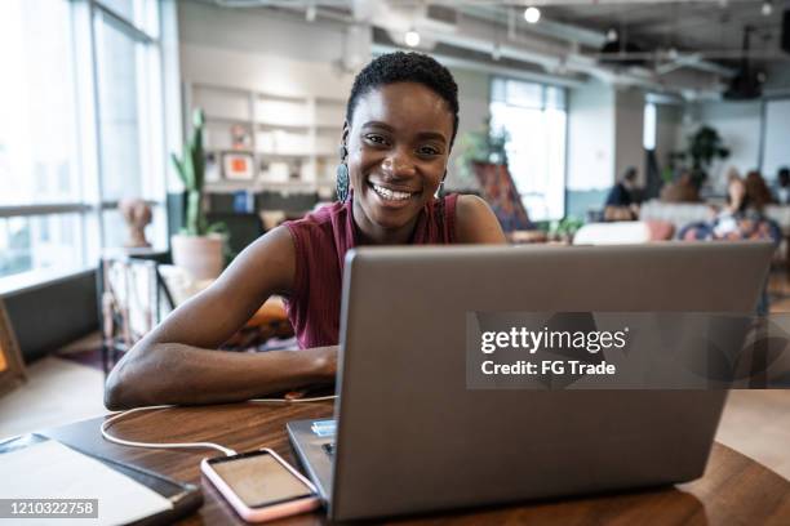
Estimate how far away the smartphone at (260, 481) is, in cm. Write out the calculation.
Edge pixels: (201, 462), (319, 504)
Physical size across the view ≈ 14.6 cm
Apparent size = sqrt((319 - 201)^2 + (504 - 462)^2) = 125 px
Focal length ≈ 650 px
Distance from the camera = focal length * physical size / apparent size = 650 * 14.6 / 125 = 75.9 cm
